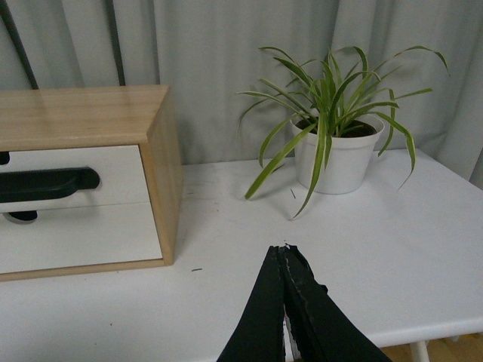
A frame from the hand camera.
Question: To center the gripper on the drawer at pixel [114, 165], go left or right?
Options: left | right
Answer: left

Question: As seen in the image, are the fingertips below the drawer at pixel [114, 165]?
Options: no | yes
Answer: yes

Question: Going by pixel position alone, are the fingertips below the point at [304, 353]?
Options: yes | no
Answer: no

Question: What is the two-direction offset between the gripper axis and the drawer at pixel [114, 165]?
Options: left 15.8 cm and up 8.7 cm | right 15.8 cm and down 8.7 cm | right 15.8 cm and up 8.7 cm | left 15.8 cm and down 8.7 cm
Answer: left 15.8 cm and down 8.7 cm

